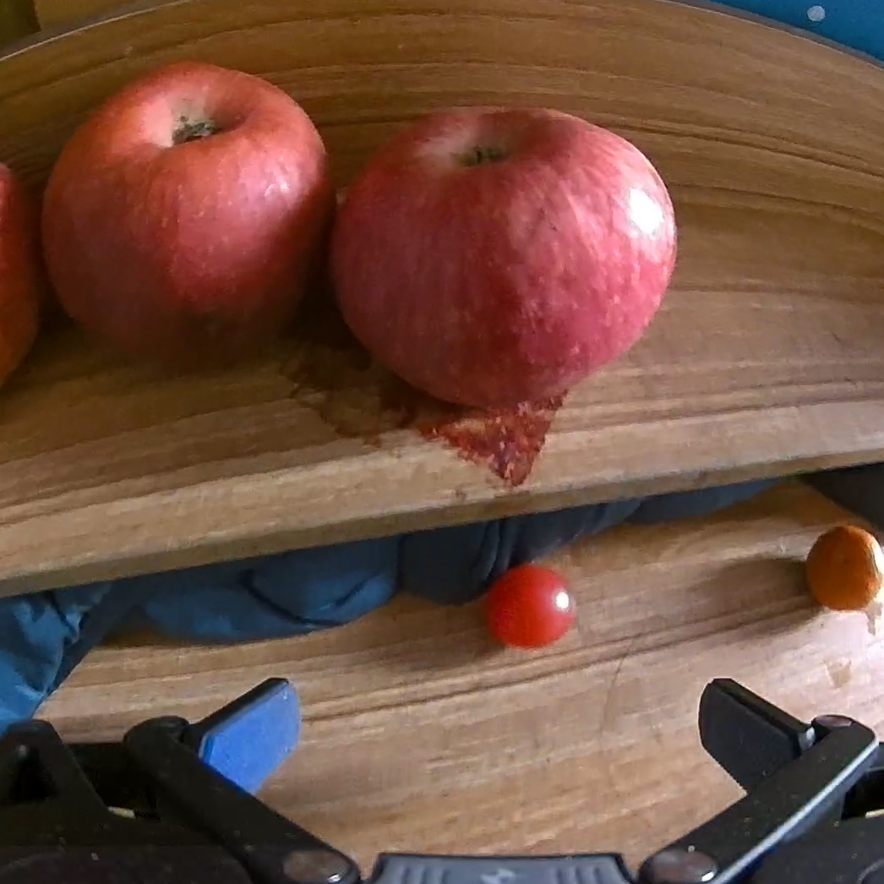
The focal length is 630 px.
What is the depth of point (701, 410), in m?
0.147
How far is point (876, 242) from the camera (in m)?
0.192
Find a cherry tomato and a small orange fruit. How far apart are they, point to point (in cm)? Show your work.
Cherry tomato: pixel (528, 604), depth ≈ 17.2 cm
Small orange fruit: pixel (848, 570), depth ≈ 19.0 cm
Difference across the image ≈ 11.1 cm
Depth difference = 19.0 - 17.2 = 1.8 cm
Straight-line distance = √(difference across the image² + depth difference²) = √(11.1² + 1.8²) = 11.2 cm
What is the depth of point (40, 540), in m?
0.110
